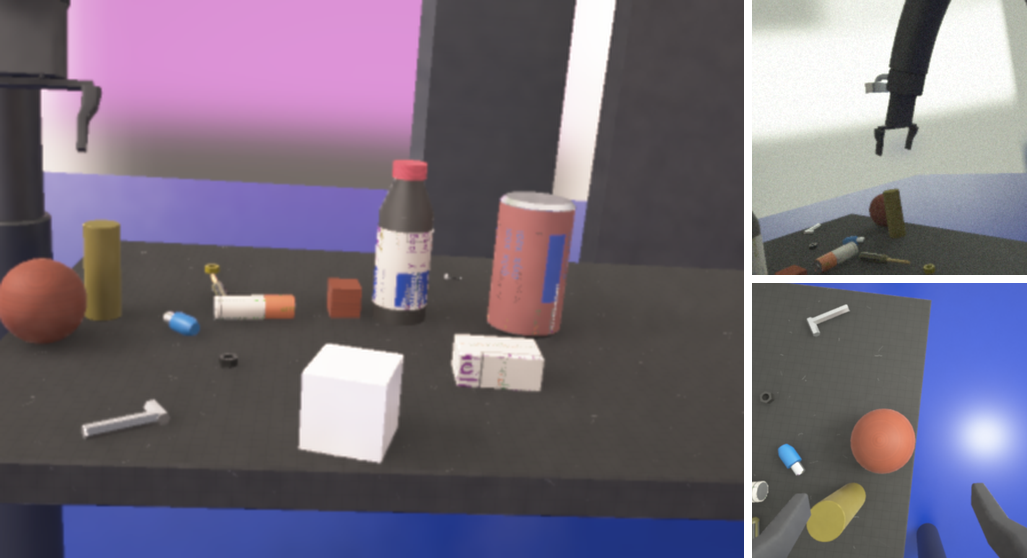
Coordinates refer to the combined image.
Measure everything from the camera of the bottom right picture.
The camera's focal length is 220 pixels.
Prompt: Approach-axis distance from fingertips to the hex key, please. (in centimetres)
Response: Looks like 20.7cm.

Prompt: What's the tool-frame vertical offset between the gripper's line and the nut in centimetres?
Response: Move 2.1cm up.

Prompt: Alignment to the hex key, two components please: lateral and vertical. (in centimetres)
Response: Jog 9.2cm to the left and 11.5cm up.

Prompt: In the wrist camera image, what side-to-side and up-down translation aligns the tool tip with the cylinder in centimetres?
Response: That's 4.8cm to the left and 4.8cm down.

